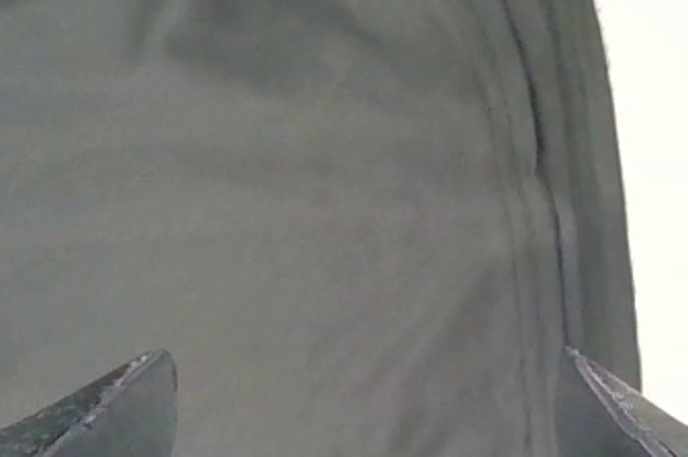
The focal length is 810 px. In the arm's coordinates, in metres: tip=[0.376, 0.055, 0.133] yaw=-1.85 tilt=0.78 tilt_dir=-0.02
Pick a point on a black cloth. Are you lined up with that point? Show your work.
Black cloth: pixel (280, 135)
Where the gripper would land if lowered straight down: (464, 286)
Gap right in the picture ≈ -0.062 m
Gap up in the picture ≈ 0.050 m
Picture right, in the arm's axes = (cos(yaw), sin(yaw)) = (cos(-1.85), sin(-1.85)) = (-0.276, -0.961)
Picture up, in the arm's axes = (-sin(yaw), cos(yaw)) = (0.961, -0.276)
Move = gap right × picture right + gap up × picture up = -0.062 × (-0.276, -0.961) + 0.050 × (0.961, -0.276) = (0.065, 0.046) m
Target = tip + move = (0.376, 0.055) + (0.065, 0.046) = (0.441, 0.101) m
Length of the move = √(0.065² + 0.046²) = 0.080 m
Lined up (within 0.02 m)? 0.080 ≥ 0.02, so no
